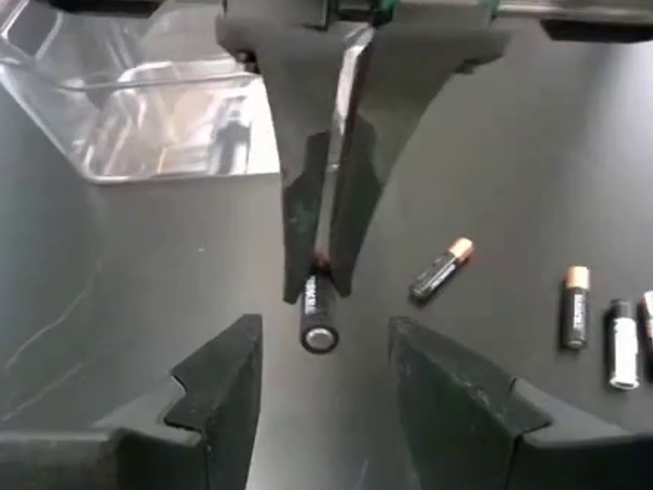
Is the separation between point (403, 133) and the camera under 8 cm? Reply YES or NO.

NO

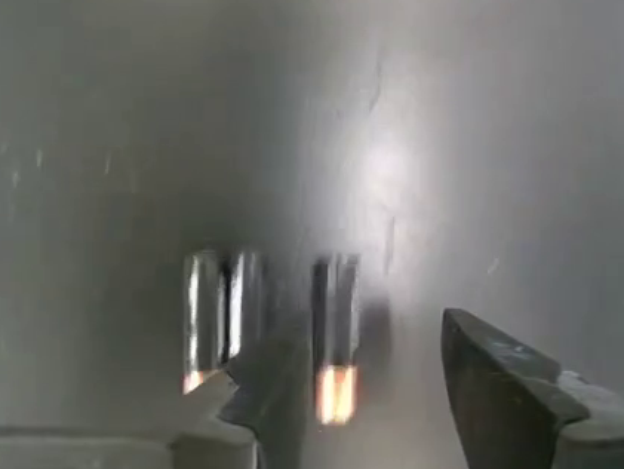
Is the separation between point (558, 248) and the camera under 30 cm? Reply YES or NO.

YES

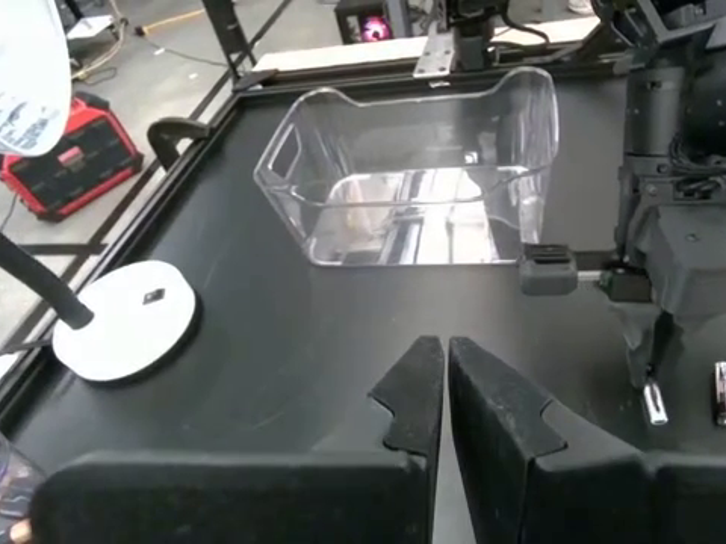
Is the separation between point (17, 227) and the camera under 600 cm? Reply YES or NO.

YES

